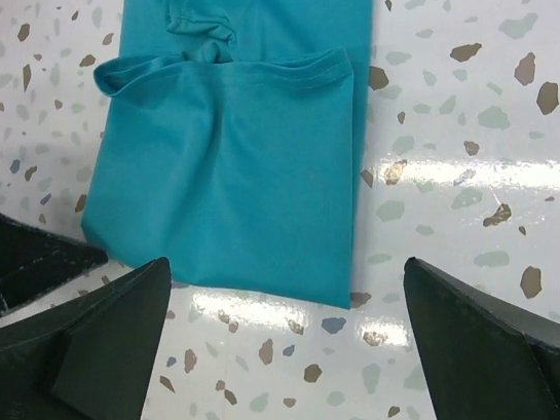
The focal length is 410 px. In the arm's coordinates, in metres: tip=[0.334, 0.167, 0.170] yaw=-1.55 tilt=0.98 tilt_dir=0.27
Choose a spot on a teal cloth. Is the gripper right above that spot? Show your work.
Teal cloth: at (230, 158)
Going straight down, the gripper lands at: (360, 256)
Offset right in the picture ≈ -0.095 m
Offset up in the picture ≈ 0.074 m
Picture right, in the arm's axes = (cos(yaw), sin(yaw)) = (cos(-1.55), sin(-1.55)) = (0.021, -1.000)
Picture up, in the arm's axes = (-sin(yaw), cos(yaw)) = (1.000, 0.021)
Move = offset right × picture right + offset up × picture up = -0.095 × (0.021, -1.000) + 0.074 × (1.000, 0.021) = (0.072, 0.097) m
Target = tip + move = (0.334, 0.167) + (0.072, 0.097) = (0.406, 0.264) m
Distance to move = √(0.072² + 0.097²) = 0.121 m
Lined up (within 0.02 m)? 0.121 ≥ 0.02, so no
